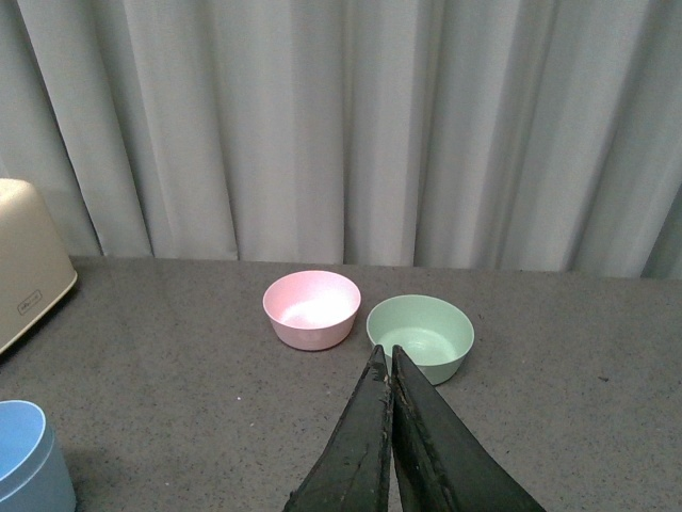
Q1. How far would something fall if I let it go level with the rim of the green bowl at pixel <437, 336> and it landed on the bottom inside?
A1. 0.046 meters.

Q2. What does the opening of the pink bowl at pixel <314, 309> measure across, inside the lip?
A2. 0.116 meters.

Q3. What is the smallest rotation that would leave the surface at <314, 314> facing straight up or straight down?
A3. 7 deg.

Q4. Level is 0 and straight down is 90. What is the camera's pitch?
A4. 30 deg.

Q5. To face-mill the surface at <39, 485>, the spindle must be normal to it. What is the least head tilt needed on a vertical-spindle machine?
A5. 87 deg.

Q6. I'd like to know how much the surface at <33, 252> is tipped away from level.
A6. 89 deg.

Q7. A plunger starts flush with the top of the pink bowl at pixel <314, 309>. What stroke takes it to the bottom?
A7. 0.044 meters.

